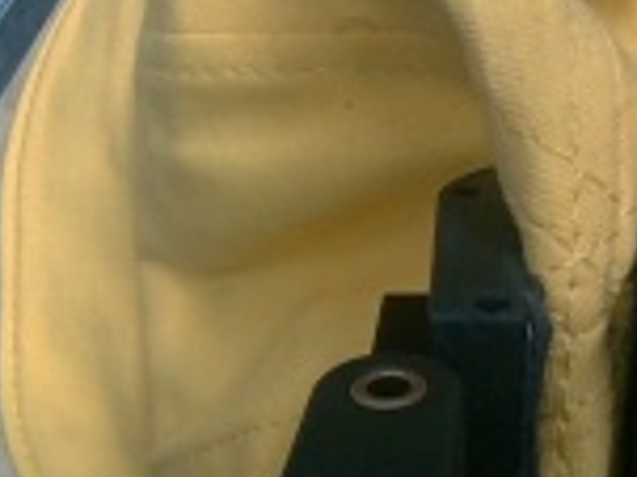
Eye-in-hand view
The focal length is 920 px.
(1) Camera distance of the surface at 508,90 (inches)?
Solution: 3.4 in
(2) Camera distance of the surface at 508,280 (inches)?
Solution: 3.3 in
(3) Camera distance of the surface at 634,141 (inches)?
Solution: 3.5 in
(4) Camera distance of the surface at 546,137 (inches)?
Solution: 3.4 in
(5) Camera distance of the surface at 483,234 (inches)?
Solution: 3.7 in
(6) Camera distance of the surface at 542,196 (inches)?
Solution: 3.4 in
